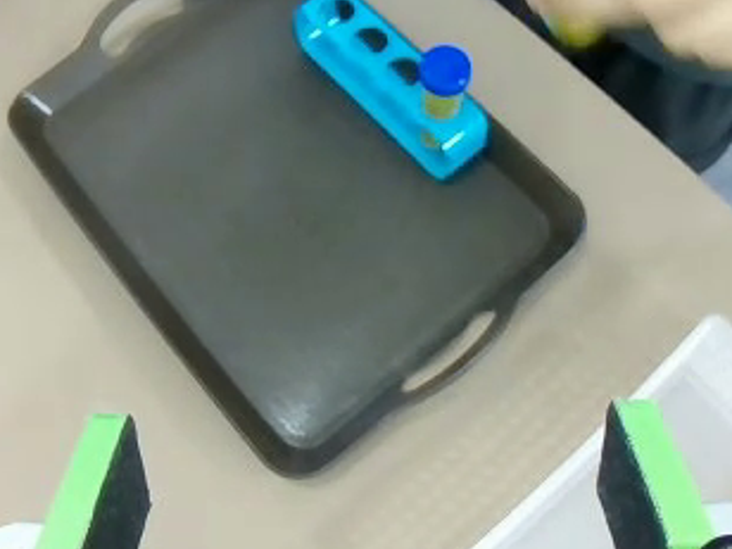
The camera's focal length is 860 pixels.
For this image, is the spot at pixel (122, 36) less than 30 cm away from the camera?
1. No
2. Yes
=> 1. No
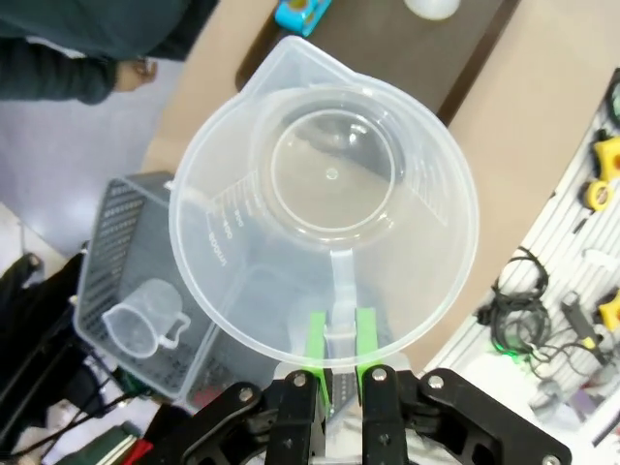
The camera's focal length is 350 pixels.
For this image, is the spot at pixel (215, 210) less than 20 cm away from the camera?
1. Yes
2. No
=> 1. Yes
